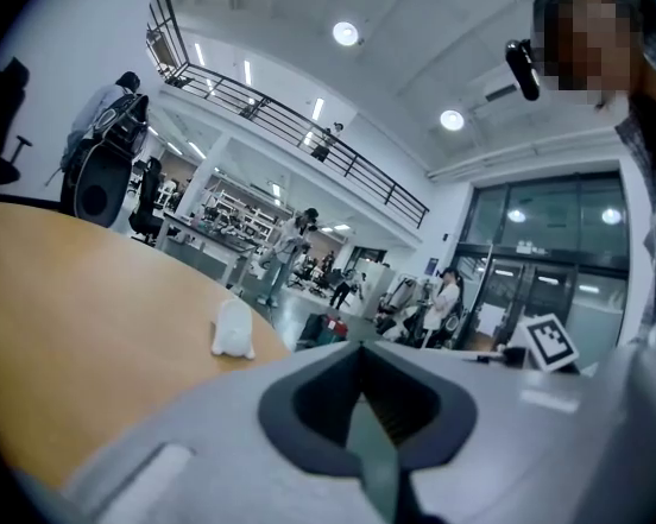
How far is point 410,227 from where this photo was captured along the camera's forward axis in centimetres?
438.5

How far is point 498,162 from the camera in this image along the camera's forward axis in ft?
9.318

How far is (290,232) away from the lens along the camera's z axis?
266.6 centimetres

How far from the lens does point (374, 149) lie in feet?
13.650

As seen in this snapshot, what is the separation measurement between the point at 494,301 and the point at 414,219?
119.10 inches

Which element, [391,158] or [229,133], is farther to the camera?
[391,158]

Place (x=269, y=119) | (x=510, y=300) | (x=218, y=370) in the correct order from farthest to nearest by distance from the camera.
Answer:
(x=269, y=119) → (x=510, y=300) → (x=218, y=370)

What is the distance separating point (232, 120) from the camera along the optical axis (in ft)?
9.316

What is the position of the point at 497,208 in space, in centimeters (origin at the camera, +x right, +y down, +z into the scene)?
(407.3, -129.5, 312.9)

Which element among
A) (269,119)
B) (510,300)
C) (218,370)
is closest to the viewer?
(218,370)

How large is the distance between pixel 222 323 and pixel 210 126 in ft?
14.377

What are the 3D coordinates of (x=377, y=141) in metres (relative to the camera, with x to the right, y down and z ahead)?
(1.269, -3.263, 4.154)

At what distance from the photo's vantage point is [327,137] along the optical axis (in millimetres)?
3820

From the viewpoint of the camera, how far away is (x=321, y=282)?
5253 millimetres

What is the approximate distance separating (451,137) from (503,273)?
3776mm

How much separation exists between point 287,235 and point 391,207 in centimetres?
312.5

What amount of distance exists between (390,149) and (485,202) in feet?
9.768

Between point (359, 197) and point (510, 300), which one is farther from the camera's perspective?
point (359, 197)

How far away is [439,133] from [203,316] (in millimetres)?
5827

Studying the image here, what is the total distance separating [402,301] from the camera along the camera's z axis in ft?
13.147

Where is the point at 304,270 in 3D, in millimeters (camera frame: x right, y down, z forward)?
(-684, 247, 5277)

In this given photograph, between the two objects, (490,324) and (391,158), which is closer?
(490,324)

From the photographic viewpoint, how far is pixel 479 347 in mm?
2436
